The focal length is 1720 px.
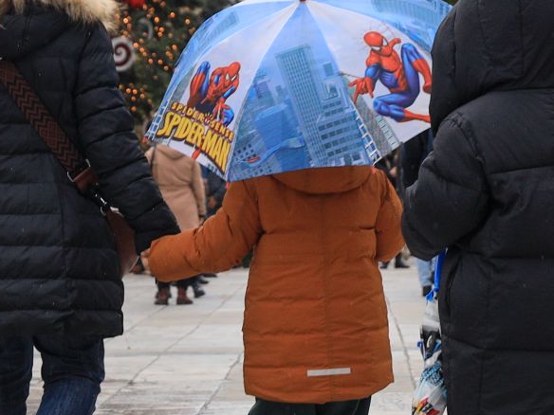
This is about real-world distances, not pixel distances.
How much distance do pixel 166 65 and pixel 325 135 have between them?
675 inches

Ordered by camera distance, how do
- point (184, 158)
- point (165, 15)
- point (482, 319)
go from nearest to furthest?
1. point (482, 319)
2. point (184, 158)
3. point (165, 15)

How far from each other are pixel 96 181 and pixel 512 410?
153cm

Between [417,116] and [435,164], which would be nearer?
[435,164]

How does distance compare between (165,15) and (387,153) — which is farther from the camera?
(165,15)

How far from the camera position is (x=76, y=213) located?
4.96 metres

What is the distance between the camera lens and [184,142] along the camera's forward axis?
4.99 metres

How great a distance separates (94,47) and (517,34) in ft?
4.77

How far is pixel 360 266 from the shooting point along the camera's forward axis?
4.96m

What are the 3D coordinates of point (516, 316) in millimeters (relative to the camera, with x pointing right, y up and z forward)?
(568, -260, 4081)

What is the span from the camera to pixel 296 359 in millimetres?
4864

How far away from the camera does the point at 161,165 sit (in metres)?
16.7

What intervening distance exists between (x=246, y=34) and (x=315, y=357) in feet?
3.13

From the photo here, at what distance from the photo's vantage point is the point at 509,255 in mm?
4087

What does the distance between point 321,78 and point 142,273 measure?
1775 centimetres

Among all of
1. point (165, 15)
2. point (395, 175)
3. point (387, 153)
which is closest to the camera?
point (387, 153)

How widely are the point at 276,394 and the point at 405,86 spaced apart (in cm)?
96

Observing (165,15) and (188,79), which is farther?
(165,15)

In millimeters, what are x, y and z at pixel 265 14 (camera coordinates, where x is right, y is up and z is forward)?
(-35, 565, 5046)

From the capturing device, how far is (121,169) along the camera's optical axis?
16.2ft

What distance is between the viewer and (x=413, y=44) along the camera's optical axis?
16.5ft

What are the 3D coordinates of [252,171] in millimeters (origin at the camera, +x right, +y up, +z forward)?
(-67, 98, 4759)

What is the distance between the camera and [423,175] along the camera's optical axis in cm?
417
